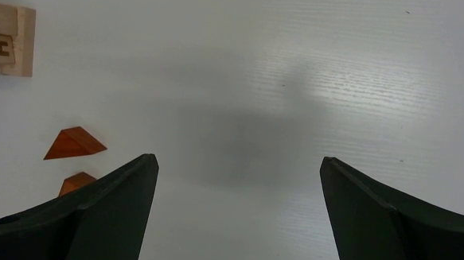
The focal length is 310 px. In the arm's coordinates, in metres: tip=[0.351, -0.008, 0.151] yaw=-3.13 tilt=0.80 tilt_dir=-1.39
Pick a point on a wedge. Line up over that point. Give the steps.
Wedge: at (75, 145)
Where the gripper would land: (268, 130)
Gap right in the picture ≈ -0.195 m
Gap up in the picture ≈ -0.014 m
Picture right, in the arm's axes = (cos(yaw), sin(yaw)) = (cos(-3.13), sin(-3.13)) = (-1.000, -0.012)
Picture up, in the arm's axes = (-sin(yaw), cos(yaw)) = (0.012, -1.000)
Move = gap right × picture right + gap up × picture up = -0.195 × (-1.000, -0.012) + (-0.014) × (0.012, -1.000) = (0.195, 0.016) m
Goal = tip + move = (0.351, -0.008) + (0.195, 0.016) = (0.546, 0.008) m
Length of the move = √(0.195² + 0.016²) = 0.196 m
Lined up before the move (within 0.02 m)? 0.196 ≥ 0.02, so no
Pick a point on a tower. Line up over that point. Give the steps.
Tower: at (5, 38)
Where the gripper would land: (268, 130)
Gap right in the picture ≈ -0.271 m
Gap up in the picture ≈ 0.097 m
Picture right, in the arm's axes = (cos(yaw), sin(yaw)) = (cos(-3.13), sin(-3.13)) = (-1.000, -0.012)
Picture up, in the arm's axes = (-sin(yaw), cos(yaw)) = (0.012, -1.000)
Move = gap right × picture right + gap up × picture up = -0.271 × (-1.000, -0.012) + 0.097 × (0.012, -1.000) = (0.272, -0.094) m
Goal = tip + move = (0.351, -0.008) + (0.272, -0.094) = (0.623, -0.102) m
Length of the move = √(0.272² + (-0.094)²) = 0.288 m
Lined up before the move (within 0.02 m)? 0.288 ≥ 0.02, so no
